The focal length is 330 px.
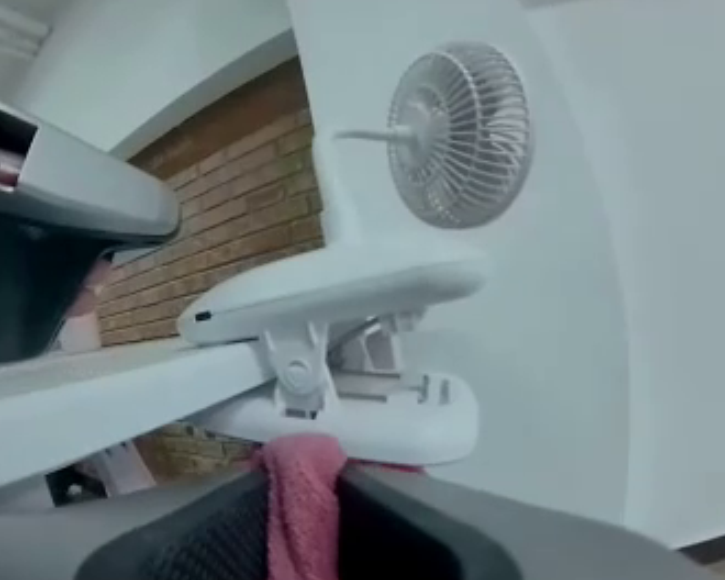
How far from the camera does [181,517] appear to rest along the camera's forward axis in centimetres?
6.0

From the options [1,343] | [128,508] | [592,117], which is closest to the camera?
[128,508]

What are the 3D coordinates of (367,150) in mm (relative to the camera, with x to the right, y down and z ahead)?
(13, -229, 525)

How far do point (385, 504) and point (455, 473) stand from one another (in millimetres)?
485

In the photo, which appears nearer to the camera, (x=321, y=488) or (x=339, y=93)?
(x=321, y=488)

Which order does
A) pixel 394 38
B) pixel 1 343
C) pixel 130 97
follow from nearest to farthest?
pixel 1 343 < pixel 394 38 < pixel 130 97

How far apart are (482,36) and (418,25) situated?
0.364 feet

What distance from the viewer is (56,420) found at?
5.4 cm

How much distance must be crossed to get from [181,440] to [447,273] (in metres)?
1.161

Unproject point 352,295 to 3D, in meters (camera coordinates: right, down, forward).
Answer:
(-0.003, 0.002, 0.107)

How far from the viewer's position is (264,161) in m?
0.815

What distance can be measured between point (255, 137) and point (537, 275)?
0.759 m

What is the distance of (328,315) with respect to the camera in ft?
0.367

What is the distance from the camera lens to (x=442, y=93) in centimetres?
21.8

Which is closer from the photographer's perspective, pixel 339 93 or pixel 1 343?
pixel 1 343

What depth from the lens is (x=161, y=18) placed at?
0.781m

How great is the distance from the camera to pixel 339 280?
10.8 cm

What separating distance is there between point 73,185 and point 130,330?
1190mm

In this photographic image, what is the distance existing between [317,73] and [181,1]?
2.359 ft

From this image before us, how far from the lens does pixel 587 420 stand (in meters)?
0.421

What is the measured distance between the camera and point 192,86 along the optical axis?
72.9cm

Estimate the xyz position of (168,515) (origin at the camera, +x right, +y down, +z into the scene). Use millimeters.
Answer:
(-44, 54, 60)

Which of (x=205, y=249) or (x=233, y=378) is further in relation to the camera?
(x=205, y=249)
